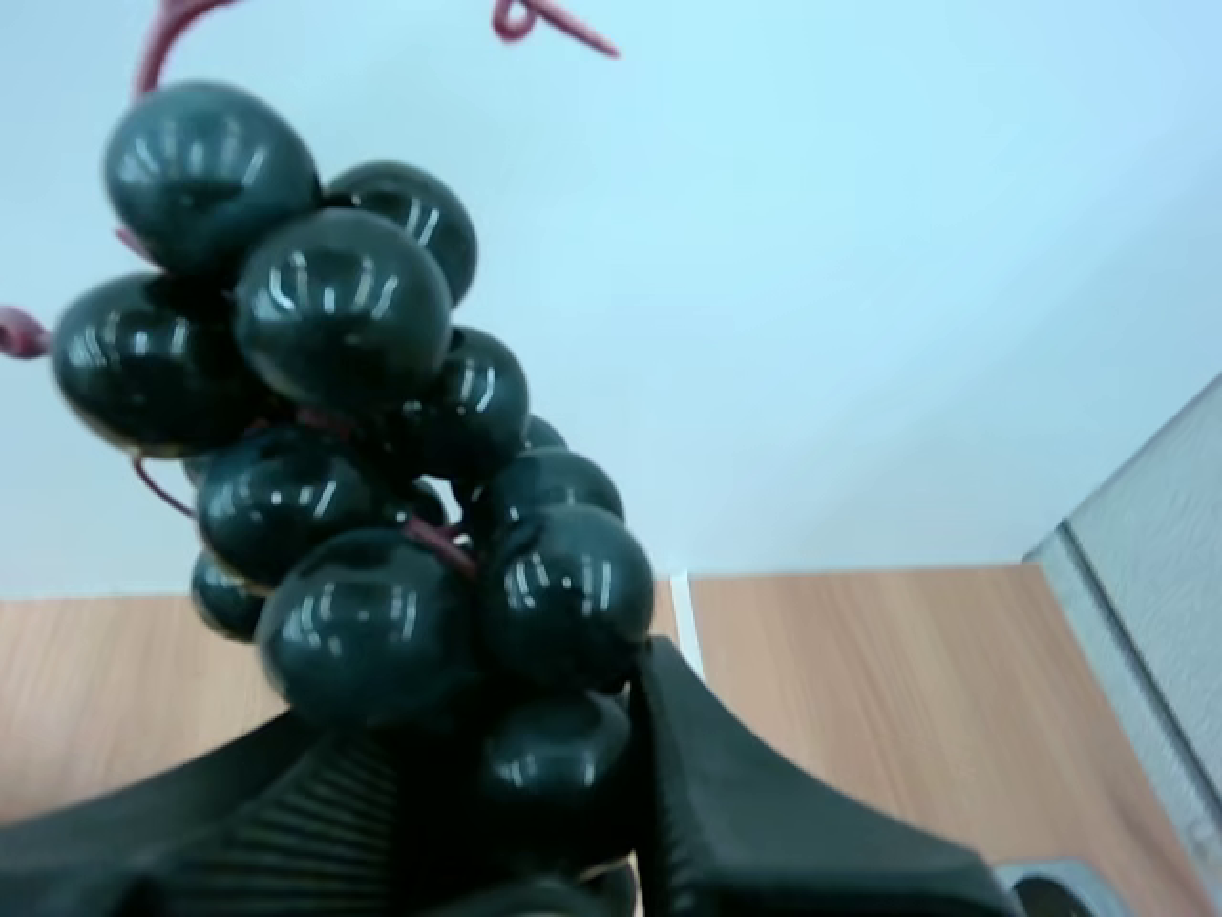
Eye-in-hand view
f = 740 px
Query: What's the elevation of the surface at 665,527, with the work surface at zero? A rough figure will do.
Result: About 56 millimetres
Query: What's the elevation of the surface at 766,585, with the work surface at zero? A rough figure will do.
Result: About 0 millimetres
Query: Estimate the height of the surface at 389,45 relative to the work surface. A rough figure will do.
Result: About 332 millimetres
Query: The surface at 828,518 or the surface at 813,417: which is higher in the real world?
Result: The surface at 813,417
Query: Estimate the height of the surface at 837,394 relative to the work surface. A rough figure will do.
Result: About 176 millimetres
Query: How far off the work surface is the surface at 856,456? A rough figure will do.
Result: About 124 millimetres
